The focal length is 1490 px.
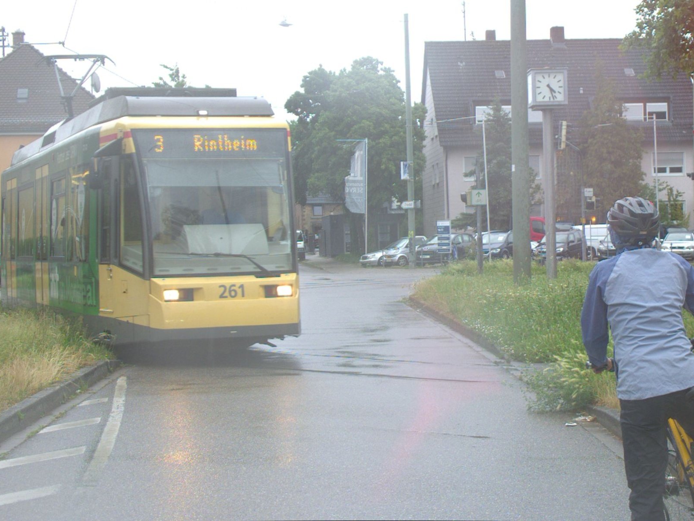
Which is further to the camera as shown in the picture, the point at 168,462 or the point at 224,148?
the point at 224,148

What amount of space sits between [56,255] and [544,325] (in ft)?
34.2

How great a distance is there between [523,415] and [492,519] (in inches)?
167

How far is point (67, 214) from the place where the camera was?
891cm

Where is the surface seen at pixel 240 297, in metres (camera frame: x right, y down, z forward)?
(-1.24, 0.43, 17.34)

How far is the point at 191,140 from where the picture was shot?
17962mm

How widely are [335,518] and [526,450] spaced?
8.36 ft

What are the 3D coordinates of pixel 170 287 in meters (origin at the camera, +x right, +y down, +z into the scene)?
(-2.04, 0.31, 17.23)

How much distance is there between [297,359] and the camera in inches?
720

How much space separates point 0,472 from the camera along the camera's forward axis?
31.3ft

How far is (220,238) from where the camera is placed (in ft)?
58.2

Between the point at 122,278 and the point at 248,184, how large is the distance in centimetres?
189

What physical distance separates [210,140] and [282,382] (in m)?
4.13

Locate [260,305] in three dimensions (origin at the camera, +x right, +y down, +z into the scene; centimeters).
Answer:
(-102, 53, 1743)

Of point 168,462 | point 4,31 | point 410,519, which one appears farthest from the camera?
point 168,462

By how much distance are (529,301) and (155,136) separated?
20.6 feet

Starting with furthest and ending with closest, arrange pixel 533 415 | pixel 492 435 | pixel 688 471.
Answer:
pixel 533 415, pixel 492 435, pixel 688 471

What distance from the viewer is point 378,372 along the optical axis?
1607cm

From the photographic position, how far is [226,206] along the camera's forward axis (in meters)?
18.6

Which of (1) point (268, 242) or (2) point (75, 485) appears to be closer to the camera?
(2) point (75, 485)

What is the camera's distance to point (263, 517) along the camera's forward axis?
812 centimetres

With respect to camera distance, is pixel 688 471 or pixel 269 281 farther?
pixel 269 281

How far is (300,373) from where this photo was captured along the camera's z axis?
1627cm
